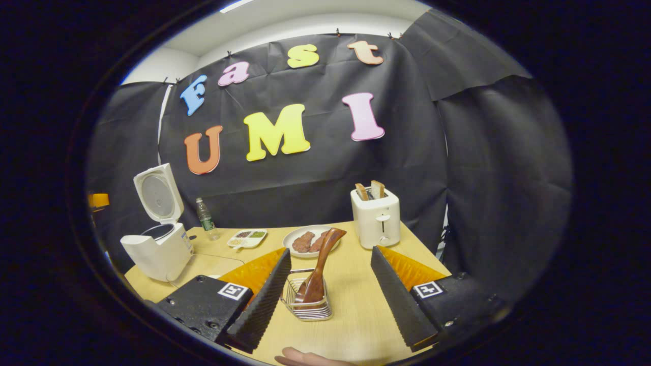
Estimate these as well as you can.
| camera distance the spot at (x=359, y=173) minus the small divided dish @ (x=247, y=237) | 18.3 centimetres. |
| farther from lens, the bottle @ (x=206, y=216) or the wooden spoon @ (x=318, y=269) | The bottle. |
| camera-to-pale wooden table @ (x=356, y=305) distance | 24.0 centimetres. |
| the spot at (x=365, y=78) camera distance | 71.8 centimetres. |
| distance from camera to the spot at (x=243, y=298) | 5.7 centimetres. |
| additional distance the spot at (x=249, y=95) beyond the spot at (x=247, y=282) | 68.3 centimetres. |
| more remote of the white toaster @ (x=377, y=218) and the spot at (x=385, y=150) | The spot at (x=385, y=150). |
